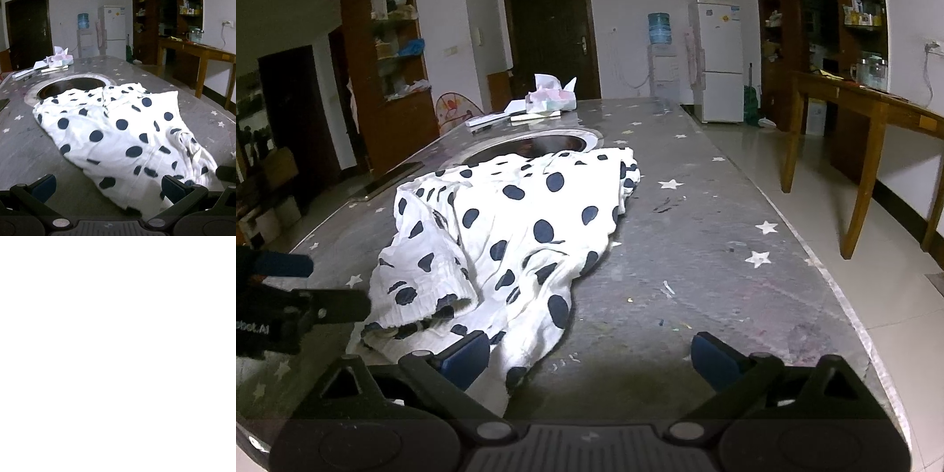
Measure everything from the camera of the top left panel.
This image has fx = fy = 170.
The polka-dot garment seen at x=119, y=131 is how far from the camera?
26 cm
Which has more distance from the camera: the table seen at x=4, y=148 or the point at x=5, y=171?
The table seen at x=4, y=148
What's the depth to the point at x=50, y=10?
305 cm
